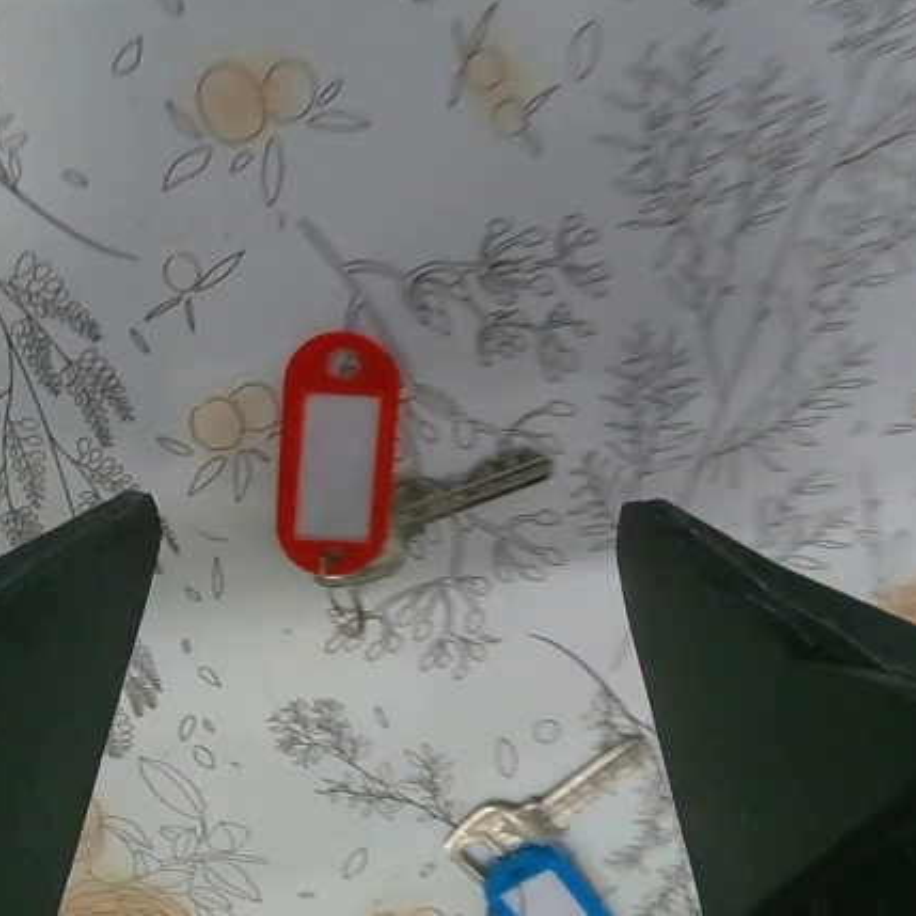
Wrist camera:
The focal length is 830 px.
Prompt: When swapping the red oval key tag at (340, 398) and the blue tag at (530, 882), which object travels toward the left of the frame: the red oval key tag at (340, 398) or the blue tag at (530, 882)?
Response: The blue tag.

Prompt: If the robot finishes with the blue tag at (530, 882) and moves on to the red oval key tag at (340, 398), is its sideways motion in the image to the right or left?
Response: Left.

